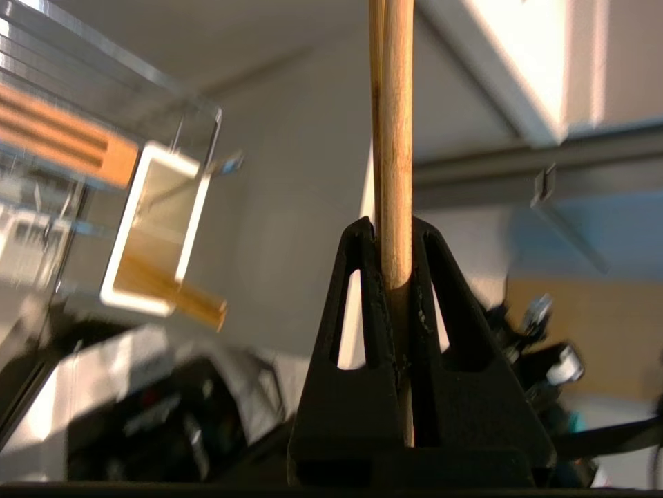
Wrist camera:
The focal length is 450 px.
From where the picture was taken, the spot at pixel x=305, y=173 is about 46.9 centimetres away.
Looking at the spot at pixel x=656, y=105 and the spot at pixel x=436, y=172, the one further back is the spot at pixel x=436, y=172.
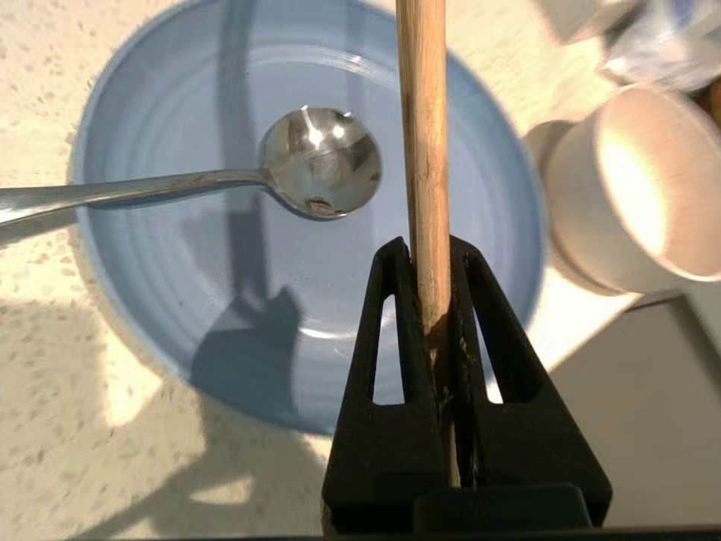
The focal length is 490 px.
From where the picture was taken, the spot at pixel x=493, y=44 is about 30.4 centimetres away.
Looking at the spot at pixel x=652, y=96 and the spot at pixel x=141, y=422, the one further back is the spot at pixel x=652, y=96.
